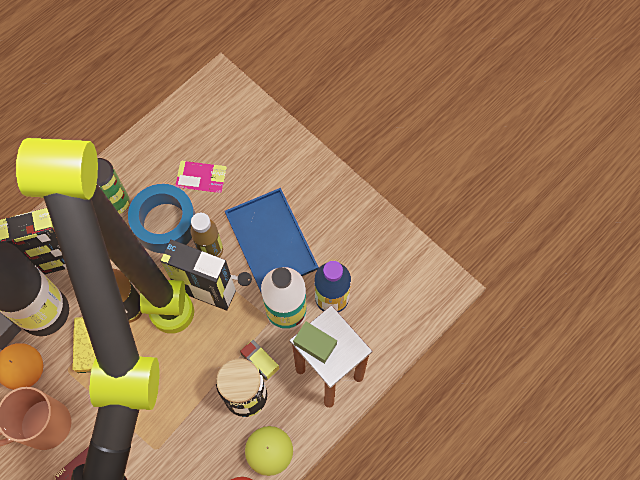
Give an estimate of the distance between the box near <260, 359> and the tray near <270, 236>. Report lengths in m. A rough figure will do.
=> 0.2
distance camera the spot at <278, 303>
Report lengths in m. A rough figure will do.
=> 1.3
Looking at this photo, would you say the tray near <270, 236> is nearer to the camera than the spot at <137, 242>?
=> Nope.
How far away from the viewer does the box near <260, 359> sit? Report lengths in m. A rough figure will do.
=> 1.4
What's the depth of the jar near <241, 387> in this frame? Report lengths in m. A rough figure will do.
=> 1.3
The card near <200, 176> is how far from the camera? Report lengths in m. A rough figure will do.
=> 1.5
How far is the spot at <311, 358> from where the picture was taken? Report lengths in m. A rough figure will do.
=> 1.2
